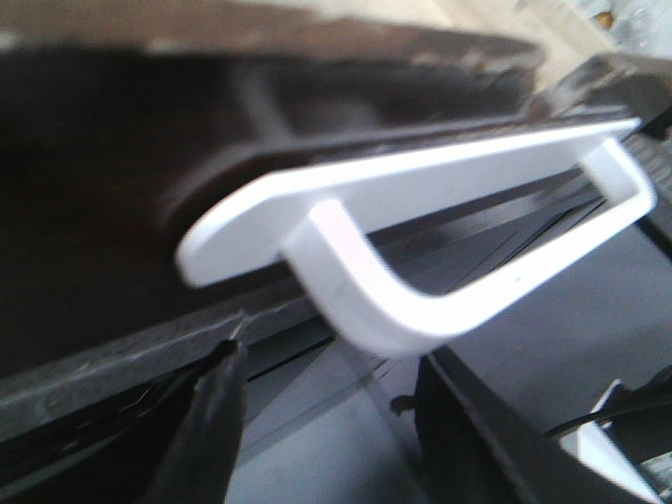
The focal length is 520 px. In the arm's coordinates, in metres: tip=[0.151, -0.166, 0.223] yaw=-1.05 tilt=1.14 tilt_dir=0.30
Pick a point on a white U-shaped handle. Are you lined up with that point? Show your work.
White U-shaped handle: at (420, 316)
Going straight down, the gripper lands at: (334, 378)
Gap right in the image ≈ -0.002 m
Gap up in the image ≈ -0.004 m
Image right, in the arm's axes = (cos(yaw), sin(yaw)) = (cos(-1.05), sin(-1.05)) = (0.498, -0.867)
Image up, in the arm's axes = (-sin(yaw), cos(yaw)) = (0.867, 0.498)
Move = gap right × image right + gap up × image up = -0.002 × (0.498, -0.867) + (-0.004) × (0.867, 0.498) = (-0.004, 0.000) m
New position = tip + move = (0.151, -0.166) + (-0.004, 0.000) = (0.147, -0.166) m
Length of the move = √((-0.004)² + 0.000²) = 0.004 m
Lined up (within 0.02 m)? 0.004 < 0.02, so yes
